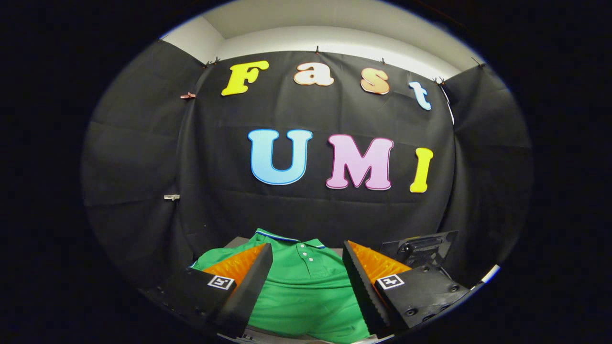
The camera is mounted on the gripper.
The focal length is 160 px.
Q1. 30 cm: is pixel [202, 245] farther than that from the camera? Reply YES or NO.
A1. YES.

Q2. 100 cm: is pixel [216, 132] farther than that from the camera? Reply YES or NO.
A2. NO.

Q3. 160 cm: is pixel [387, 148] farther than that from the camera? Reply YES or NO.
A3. NO.

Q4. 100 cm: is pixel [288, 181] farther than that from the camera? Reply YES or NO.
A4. NO.

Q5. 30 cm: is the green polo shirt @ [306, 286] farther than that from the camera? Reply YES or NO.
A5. NO.

